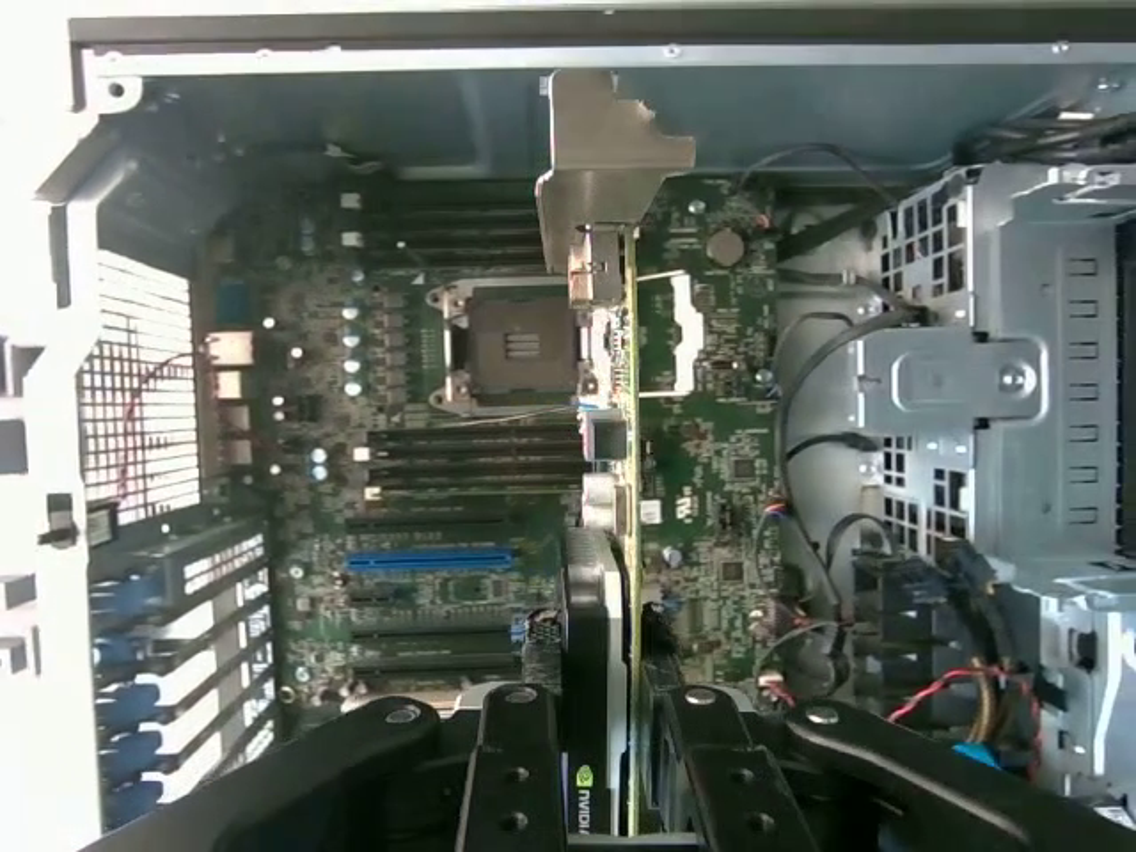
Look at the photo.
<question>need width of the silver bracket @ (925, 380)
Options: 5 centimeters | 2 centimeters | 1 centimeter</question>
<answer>5 centimeters</answer>
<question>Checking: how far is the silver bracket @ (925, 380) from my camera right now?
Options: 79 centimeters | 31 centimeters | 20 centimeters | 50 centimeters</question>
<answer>31 centimeters</answer>
